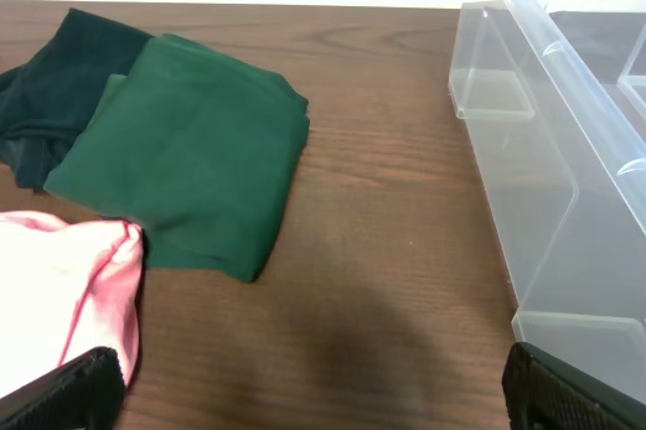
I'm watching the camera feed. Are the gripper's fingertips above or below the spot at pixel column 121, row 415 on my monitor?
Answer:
In the image, the gripper's fingertips are above the spot at pixel column 121, row 415.
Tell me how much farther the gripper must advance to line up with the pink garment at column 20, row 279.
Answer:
Roughly 9.7 centimetres ahead of the tips.
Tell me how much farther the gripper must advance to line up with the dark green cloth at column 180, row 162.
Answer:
Roughly 15.9 centimetres ahead of the tips.
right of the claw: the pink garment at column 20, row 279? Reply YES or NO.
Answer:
NO.
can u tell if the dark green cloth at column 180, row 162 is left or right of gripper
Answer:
Left, that's it.
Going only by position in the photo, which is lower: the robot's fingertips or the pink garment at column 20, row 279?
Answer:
In the photo, the robot's fingertips appear lower than the pink garment at column 20, row 279.
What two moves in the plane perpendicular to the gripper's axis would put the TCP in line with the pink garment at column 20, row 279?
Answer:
It's 14.2 centimetres to the left and 4.1 centimetres down in the gripper's frame.
